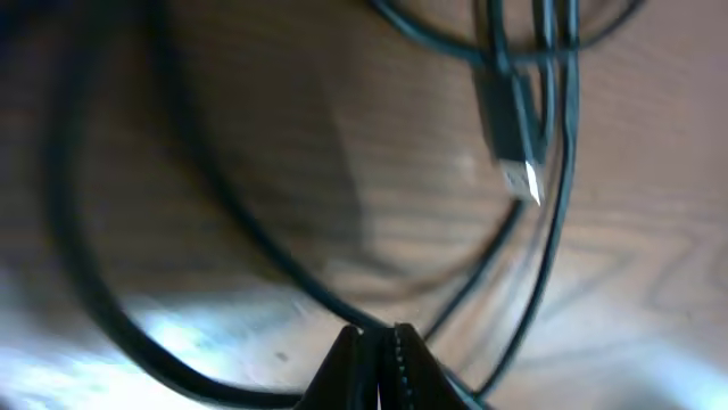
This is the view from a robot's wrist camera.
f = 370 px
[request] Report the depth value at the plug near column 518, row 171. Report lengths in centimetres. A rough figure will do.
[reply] 14
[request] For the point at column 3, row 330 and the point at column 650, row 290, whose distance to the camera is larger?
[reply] point at column 650, row 290
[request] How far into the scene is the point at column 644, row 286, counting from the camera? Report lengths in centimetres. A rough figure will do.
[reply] 24
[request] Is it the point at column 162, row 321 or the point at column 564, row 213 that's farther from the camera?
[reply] point at column 564, row 213
